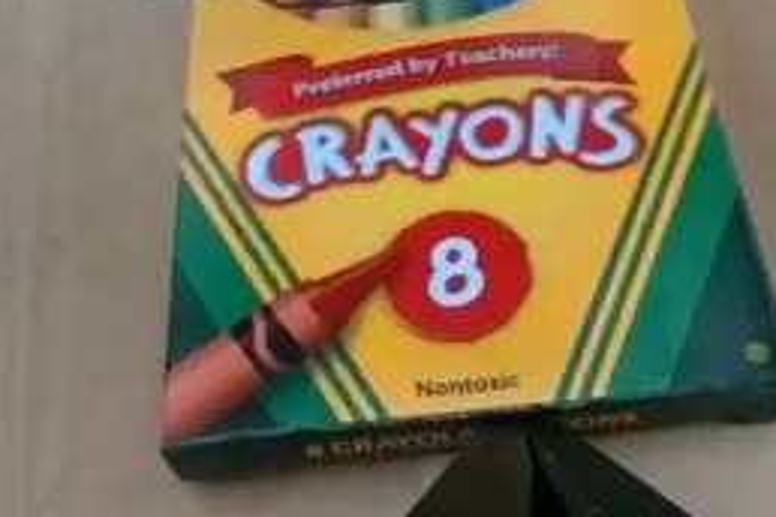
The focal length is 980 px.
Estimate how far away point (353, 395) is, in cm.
11.4
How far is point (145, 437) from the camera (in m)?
0.122
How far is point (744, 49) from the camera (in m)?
0.146
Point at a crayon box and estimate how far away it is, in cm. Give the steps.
Pixel: (464, 232)
Opposite edges: (181, 153), (713, 97)
Size in pixels = sqrt((713 - 181)^2 + (153 - 97)^2) = 535 px
True size: about 7.3 cm
Distance = focal length * true size / size in pixels = 980 * 7.3 / 535 = 13.4 cm
